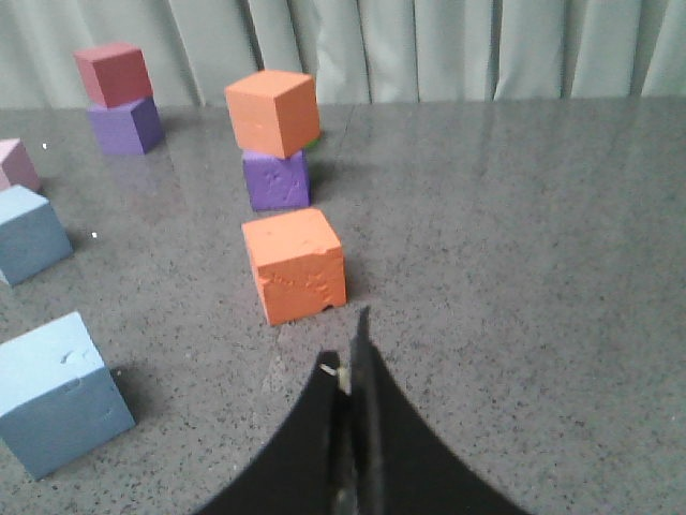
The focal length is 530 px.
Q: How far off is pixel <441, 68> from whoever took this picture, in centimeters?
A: 72.3 centimeters.
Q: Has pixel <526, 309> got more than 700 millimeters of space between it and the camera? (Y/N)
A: N
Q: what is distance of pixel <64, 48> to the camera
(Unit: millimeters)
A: Its depth is about 787 millimeters.
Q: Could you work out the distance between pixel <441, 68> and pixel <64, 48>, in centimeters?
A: Estimated: 55.0 centimeters.
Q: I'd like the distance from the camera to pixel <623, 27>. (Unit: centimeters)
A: Close to 65.6 centimeters.
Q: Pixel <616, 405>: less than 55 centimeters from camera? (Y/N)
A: Y
